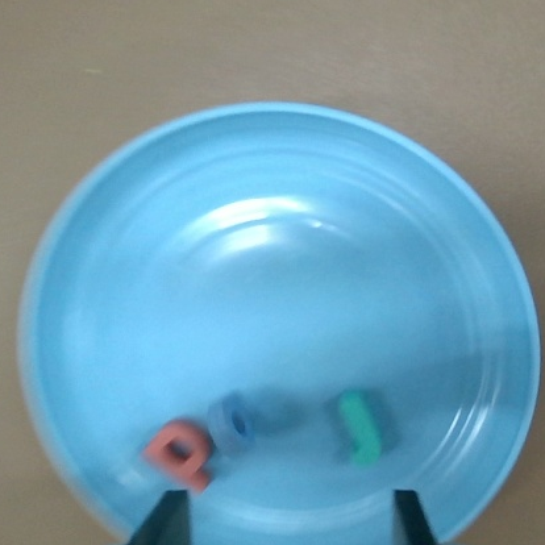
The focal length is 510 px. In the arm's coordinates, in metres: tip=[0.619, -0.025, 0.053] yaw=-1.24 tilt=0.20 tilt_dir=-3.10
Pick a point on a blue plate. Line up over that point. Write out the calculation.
Blue plate: pixel (278, 249)
Going straight down, the gripper lands at: (306, 426)
Gap right in the image ≈ -0.009 m
Gap up in the image ≈ 0.076 m
Image right, in the arm's axes = (cos(yaw), sin(yaw)) = (cos(-1.24), sin(-1.24)) = (0.325, -0.946)
Image up, in the arm's axes = (-sin(yaw), cos(yaw)) = (0.946, 0.325)
Move = gap right * image right + gap up * image up = -0.009 * (0.325, -0.946) + 0.076 * (0.946, 0.325) = (0.069, 0.033) m
Goal = tip + move = (0.619, -0.025) + (0.069, 0.033) = (0.688, 0.008) m
Length of the move = sqrt(0.069^2 + 0.033^2) = 0.076 m
Lined up to begin with (within 0.02 m)? 0.076 >= 0.02, so no
